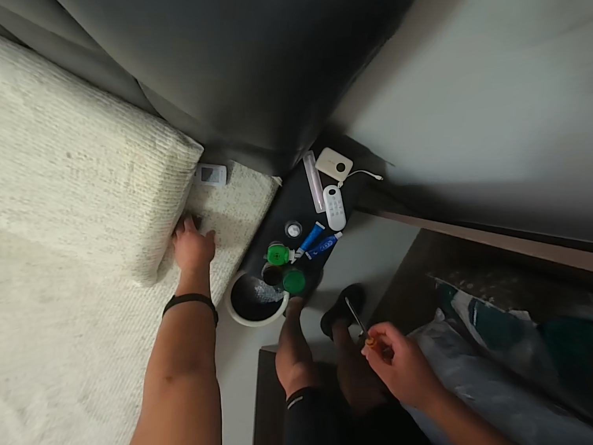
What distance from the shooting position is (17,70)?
45.0cm

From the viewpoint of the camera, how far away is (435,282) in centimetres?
117.9

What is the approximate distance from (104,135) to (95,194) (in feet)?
0.40

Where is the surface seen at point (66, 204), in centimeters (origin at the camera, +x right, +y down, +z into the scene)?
(-47.2, -3.8, 52.1)

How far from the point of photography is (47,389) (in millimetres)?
677

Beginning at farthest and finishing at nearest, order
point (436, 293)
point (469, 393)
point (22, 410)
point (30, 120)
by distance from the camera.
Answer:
point (436, 293) > point (469, 393) > point (22, 410) > point (30, 120)

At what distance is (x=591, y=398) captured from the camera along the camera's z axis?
2.490ft

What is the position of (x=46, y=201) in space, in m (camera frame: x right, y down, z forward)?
(-0.514, -0.043, 0.523)

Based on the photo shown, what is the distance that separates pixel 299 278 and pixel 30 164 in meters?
0.61

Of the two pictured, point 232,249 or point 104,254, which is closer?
point 104,254

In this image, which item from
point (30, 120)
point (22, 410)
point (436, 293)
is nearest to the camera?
point (30, 120)

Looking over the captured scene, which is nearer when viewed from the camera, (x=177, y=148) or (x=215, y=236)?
(x=177, y=148)

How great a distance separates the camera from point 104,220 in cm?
53.2

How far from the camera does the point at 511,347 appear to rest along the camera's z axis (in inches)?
30.24

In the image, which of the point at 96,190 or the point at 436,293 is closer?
the point at 96,190

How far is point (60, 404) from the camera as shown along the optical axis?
68.5cm

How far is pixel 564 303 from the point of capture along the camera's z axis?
76.9 cm

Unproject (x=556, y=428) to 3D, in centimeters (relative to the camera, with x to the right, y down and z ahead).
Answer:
(80.7, 64.0, 78.7)

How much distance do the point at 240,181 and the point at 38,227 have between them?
0.44m

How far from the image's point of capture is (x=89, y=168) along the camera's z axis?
50.0 cm

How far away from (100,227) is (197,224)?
19.3 centimetres

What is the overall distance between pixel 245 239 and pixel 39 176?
44.0cm

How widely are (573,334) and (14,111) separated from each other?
150.7cm
